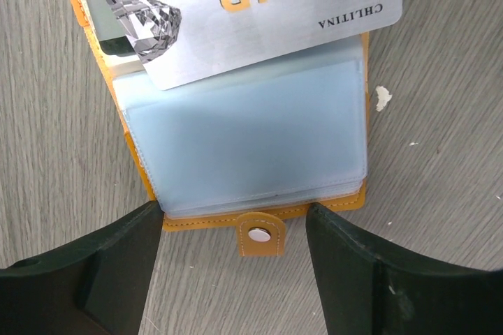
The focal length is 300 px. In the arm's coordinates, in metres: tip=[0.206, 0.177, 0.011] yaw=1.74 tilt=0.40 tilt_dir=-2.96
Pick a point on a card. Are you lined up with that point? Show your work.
Card: at (197, 38)
Where the gripper would land: (231, 207)
Error right in the picture ≈ -0.010 m
Error up in the picture ≈ 0.078 m
Picture right, in the arm's axes = (cos(yaw), sin(yaw)) = (cos(1.74), sin(1.74)) = (-0.168, 0.986)
Picture up, in the arm's axes = (-sin(yaw), cos(yaw)) = (-0.986, -0.168)
Move = error right × picture right + error up × picture up = -0.010 × (-0.168, 0.986) + 0.078 × (-0.986, -0.168) = (-0.075, -0.023) m
New position = tip + move = (0.206, 0.177) + (-0.075, -0.023) = (0.131, 0.154) m
Distance to move = √((-0.075)² + (-0.023)²) = 0.078 m
Lined up (within 0.02 m)? 0.078 ≥ 0.02, so no
